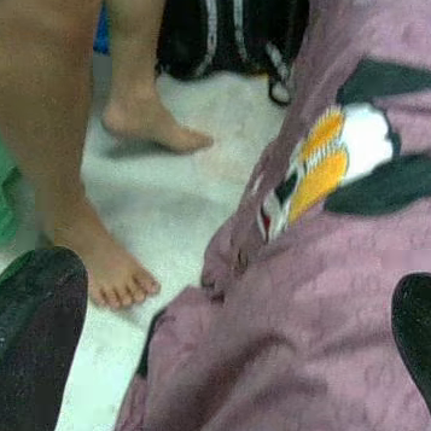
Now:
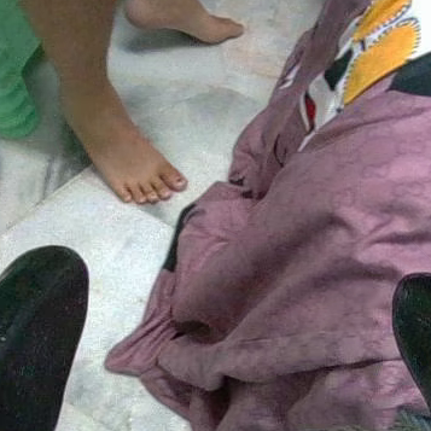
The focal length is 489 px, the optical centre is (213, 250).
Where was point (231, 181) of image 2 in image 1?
[202, 285]
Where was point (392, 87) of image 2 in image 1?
[325, 210]
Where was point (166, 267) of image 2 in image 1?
[138, 374]
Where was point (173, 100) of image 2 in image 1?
[146, 207]
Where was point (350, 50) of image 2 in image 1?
[295, 171]
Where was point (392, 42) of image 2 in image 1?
[327, 168]
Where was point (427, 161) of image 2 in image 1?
[351, 275]
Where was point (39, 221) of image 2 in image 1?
hidden
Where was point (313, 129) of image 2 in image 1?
[267, 241]
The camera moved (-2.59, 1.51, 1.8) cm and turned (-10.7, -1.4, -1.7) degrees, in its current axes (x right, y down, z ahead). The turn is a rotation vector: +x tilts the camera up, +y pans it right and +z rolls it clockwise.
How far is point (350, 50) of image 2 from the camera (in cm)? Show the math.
Match in image 1: (295, 171)
Lens distortion: small
With the camera's turn undone = (295, 171) rotated by (10.7, 1.4, 1.7) degrees = (316, 75)
Parallax in x = 316 − 350 = -34 px
Pixels from centre = 316 − 213 = 103 px
Depth = (focal length × move right − pixels from centre × move ahead) / parallax = (489 × (-2.59) − 103 × 1.8) / (-34) = (-1266.51 − 185.4) / (-34) = -1451.91 / (-34) = 42.7 cm
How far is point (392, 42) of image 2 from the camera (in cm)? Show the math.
Match in image 1: (327, 168)
Lens distortion: small
With the camera's turn undone = (327, 168) rotated by (10.7, 1.4, 1.7) degrees = (350, 73)
Parallax in x = 350 − 392 = -42 px
Pixels from centre = 350 − 213 = 137 px
Depth = (focal length × move right − pixels from centre × move ahead) / parallax = (489 × (-2.59) − 137 × 1.8) / (-42) = (-1266.51 − 246.6) / (-42) = -1513.11 / (-42) = 36.0 cm
